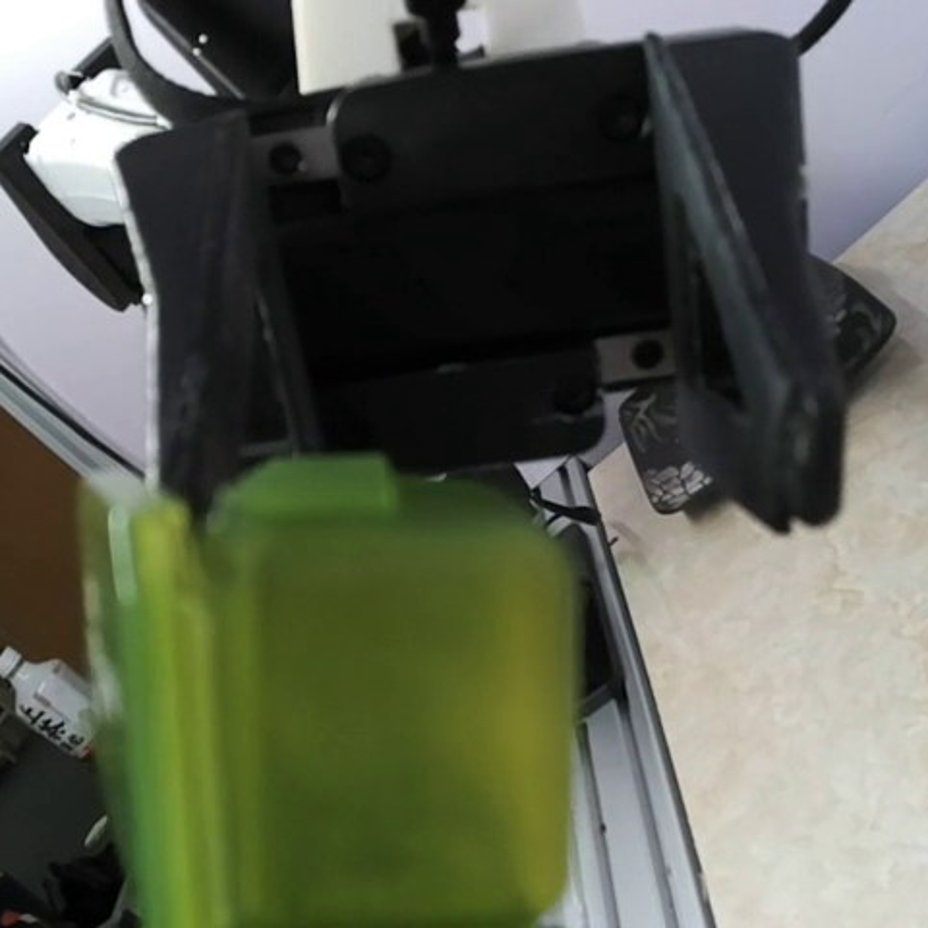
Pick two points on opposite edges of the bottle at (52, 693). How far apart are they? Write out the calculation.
Actual size ≈ 7.0 cm
Edge pixels: (28, 723), (71, 671)
Size in the image = √((71 - 28)² + (723 - 671)²) = 67 px
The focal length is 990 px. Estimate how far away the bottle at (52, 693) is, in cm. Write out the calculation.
Distance = focal length · actual size / size in the image = 990 · 7.0 / 67 = 103.4 cm
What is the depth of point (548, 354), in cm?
16.1
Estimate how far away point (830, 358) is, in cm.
8.9
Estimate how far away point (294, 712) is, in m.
0.052
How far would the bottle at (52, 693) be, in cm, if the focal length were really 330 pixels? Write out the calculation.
Distance = focal length · actual size / size in the image = 330 · 7.0 / 67 = 34.5 cm
